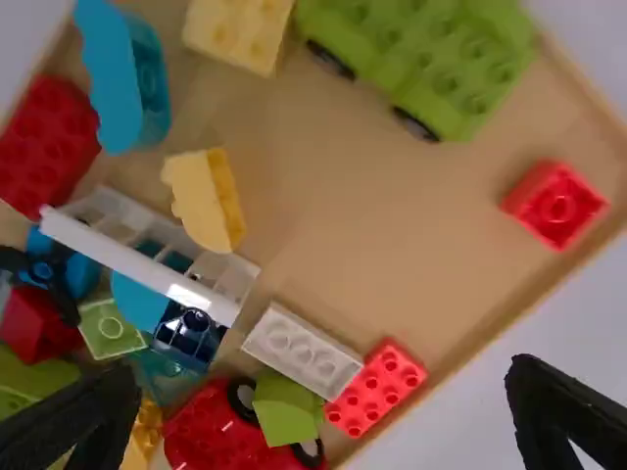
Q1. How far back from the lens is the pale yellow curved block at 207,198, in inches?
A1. Approximately 6.8 in

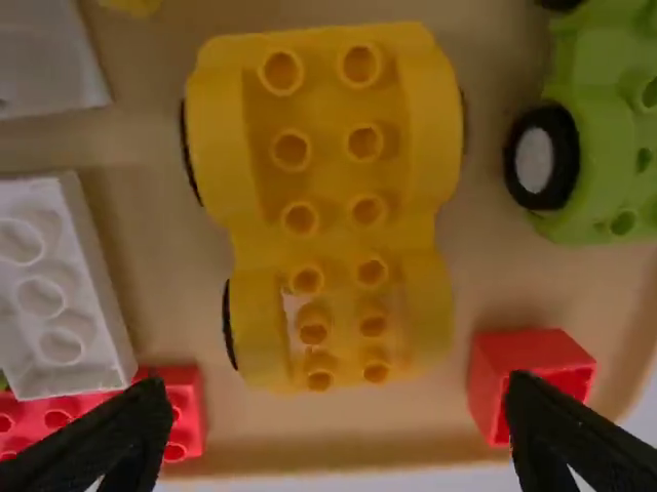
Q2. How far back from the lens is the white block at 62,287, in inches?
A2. Approximately 4.0 in

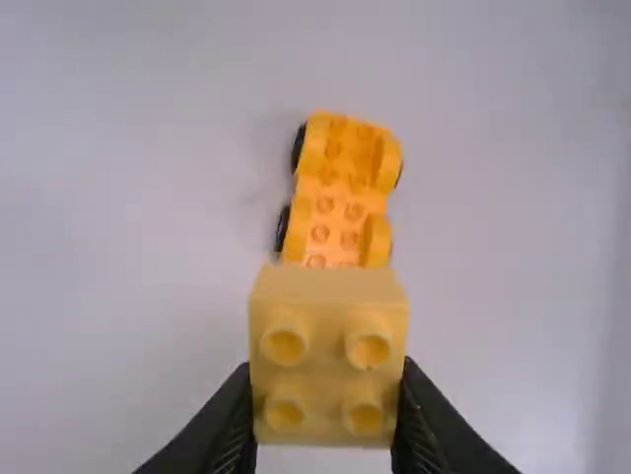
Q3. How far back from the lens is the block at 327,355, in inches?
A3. Approximately 3.1 in

